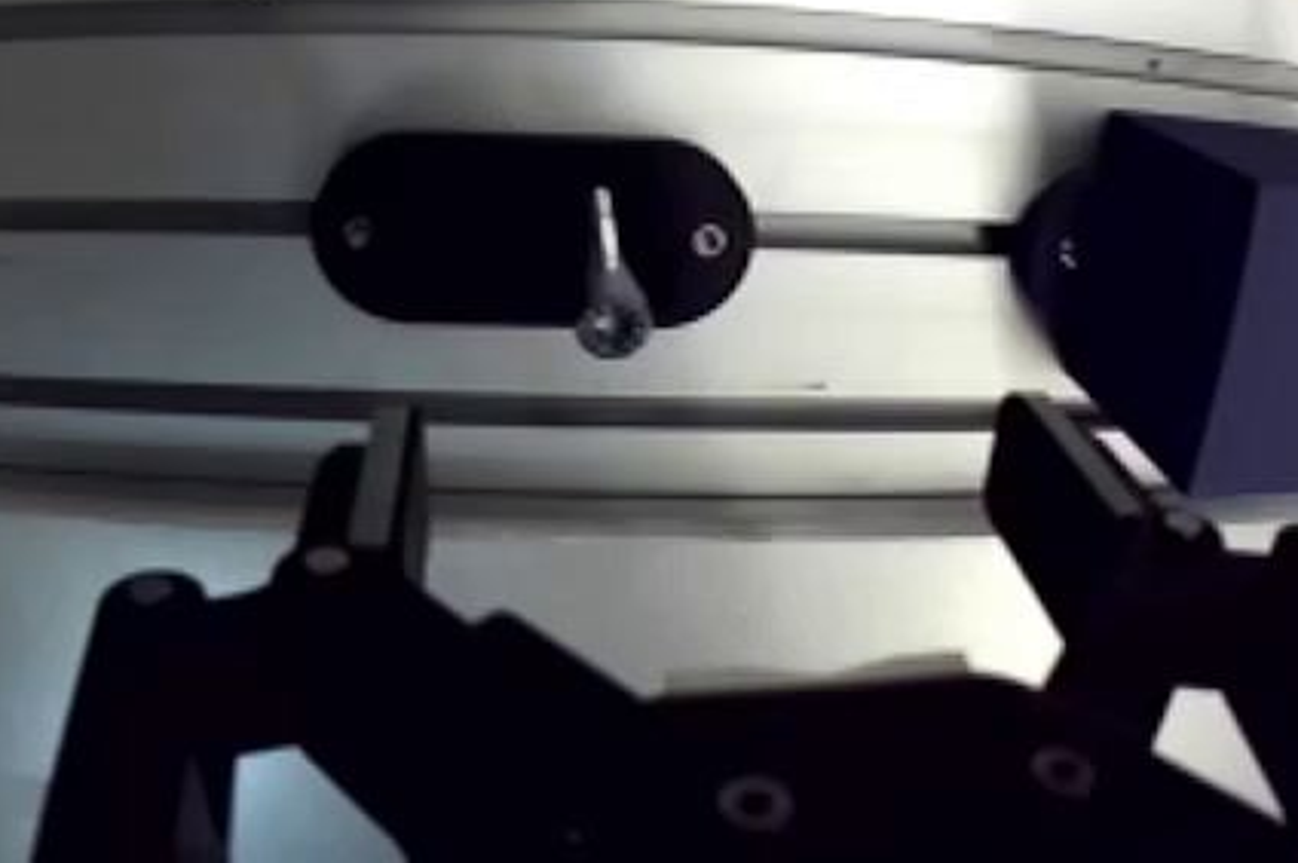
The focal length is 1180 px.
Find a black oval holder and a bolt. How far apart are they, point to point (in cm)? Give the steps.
Black oval holder: pixel (439, 227), depth ≈ 26.5 cm
Bolt: pixel (604, 280), depth ≈ 23.9 cm
Gap across the image ≈ 3.7 cm
Depth gap = 26.5 − 23.9 = 2.6 cm
Total distance = √(gap across the image² + depth gap²) = √(3.7² + 2.6²) = 4.5 cm
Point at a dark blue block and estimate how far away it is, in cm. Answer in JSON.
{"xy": [1238, 417], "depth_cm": 22.4}
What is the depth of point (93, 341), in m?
0.294
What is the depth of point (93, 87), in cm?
27.2
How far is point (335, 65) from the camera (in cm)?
27.0
